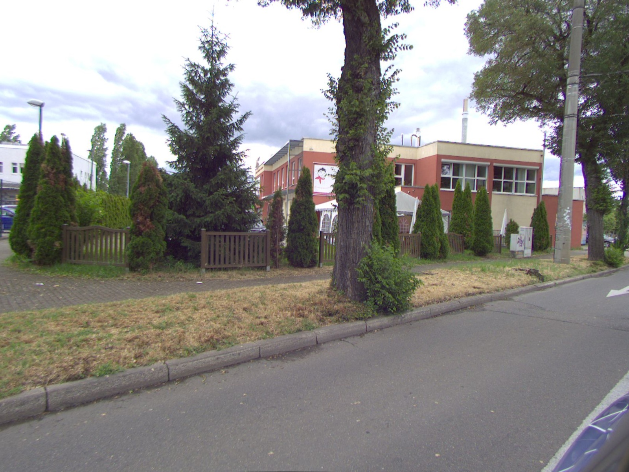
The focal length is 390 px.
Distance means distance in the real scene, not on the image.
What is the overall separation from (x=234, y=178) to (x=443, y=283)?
252 inches

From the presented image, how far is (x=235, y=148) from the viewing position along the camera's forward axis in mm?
12528

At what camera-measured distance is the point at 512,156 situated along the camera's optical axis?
28528mm

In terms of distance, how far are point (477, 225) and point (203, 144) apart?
1451 centimetres

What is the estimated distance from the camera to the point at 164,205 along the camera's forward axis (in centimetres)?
946

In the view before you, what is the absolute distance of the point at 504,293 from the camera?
380 inches

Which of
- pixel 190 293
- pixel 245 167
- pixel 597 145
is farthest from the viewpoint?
pixel 597 145

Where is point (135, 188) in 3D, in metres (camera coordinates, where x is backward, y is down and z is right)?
(-9.19, -1.11, -4.37)

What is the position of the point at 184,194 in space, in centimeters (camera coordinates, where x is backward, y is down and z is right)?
(-1053, -110, -358)

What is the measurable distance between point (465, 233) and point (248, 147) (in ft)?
38.3

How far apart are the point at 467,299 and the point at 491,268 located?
15.7 feet

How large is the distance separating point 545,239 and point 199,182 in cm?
2265

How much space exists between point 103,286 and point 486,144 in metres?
26.8

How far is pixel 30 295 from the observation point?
21.4 ft

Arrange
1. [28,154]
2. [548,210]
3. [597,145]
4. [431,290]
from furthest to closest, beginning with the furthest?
[548,210]
[597,145]
[28,154]
[431,290]

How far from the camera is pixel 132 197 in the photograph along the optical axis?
9.19 meters

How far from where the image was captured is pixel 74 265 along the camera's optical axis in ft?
31.0

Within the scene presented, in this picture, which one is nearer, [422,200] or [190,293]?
[190,293]

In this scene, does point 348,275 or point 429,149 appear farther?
point 429,149

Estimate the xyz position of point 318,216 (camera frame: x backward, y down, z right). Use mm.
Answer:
(-11996, -571, 91)

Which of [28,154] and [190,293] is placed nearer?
[190,293]

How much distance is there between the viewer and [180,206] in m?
11.1

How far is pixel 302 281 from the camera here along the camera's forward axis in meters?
8.39
